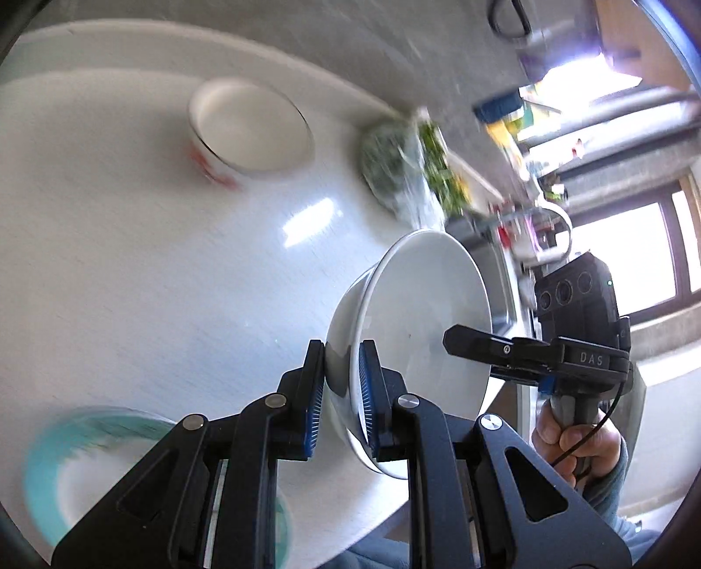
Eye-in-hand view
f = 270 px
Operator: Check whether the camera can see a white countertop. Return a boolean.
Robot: True
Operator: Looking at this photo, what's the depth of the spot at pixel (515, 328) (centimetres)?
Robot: 85
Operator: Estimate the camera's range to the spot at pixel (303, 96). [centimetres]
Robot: 28
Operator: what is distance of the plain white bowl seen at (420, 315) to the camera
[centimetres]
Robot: 16
